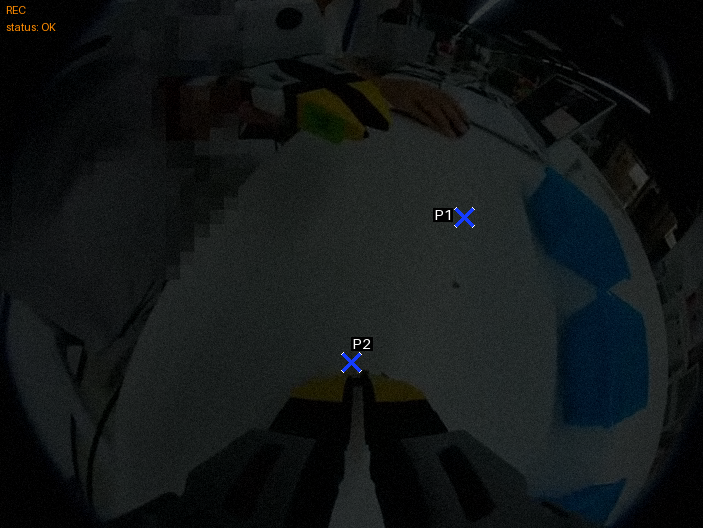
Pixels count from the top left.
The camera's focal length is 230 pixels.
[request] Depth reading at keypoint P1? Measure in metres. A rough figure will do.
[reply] 0.20 meters
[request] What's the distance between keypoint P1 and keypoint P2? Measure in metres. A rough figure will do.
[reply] 0.16 meters
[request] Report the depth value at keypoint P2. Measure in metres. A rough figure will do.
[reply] 0.13 meters
